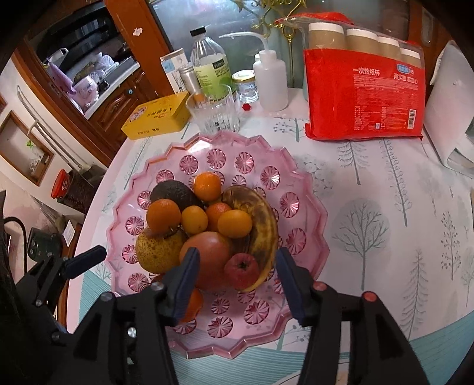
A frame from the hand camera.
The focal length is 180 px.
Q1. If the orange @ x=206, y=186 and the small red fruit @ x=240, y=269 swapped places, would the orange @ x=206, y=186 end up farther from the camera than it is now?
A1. No

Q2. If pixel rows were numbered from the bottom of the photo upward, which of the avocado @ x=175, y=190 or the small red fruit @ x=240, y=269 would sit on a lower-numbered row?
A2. The small red fruit

